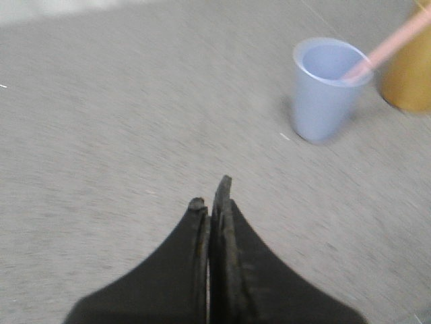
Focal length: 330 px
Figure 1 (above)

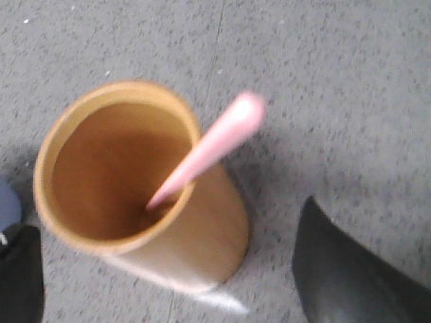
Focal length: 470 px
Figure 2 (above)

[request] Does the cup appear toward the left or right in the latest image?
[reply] left
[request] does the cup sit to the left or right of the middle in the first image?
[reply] right
